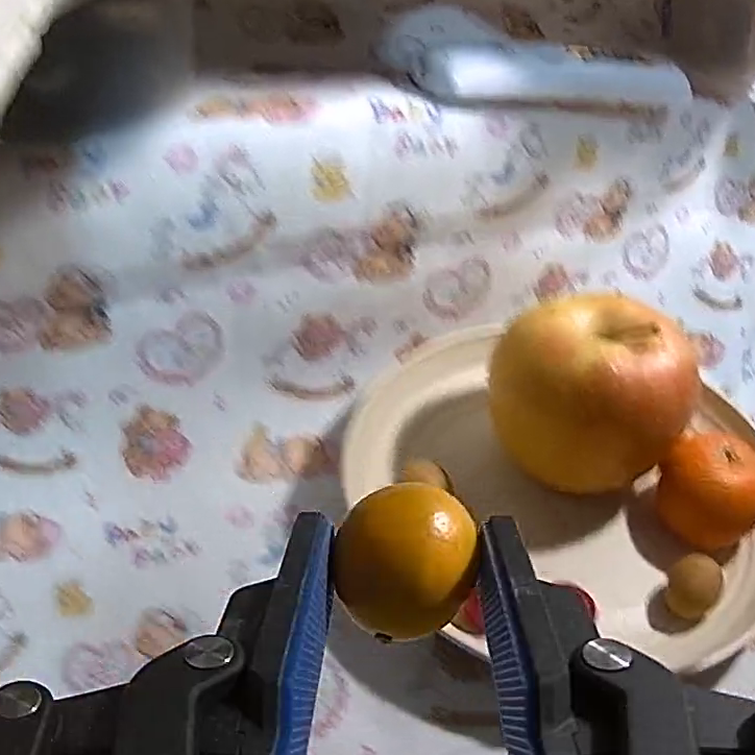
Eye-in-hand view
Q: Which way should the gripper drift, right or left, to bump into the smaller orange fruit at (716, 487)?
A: right
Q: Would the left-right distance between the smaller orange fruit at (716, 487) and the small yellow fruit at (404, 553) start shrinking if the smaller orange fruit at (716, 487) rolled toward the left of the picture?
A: yes
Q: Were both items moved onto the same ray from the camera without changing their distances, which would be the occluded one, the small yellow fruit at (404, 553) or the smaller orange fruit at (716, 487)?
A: the smaller orange fruit
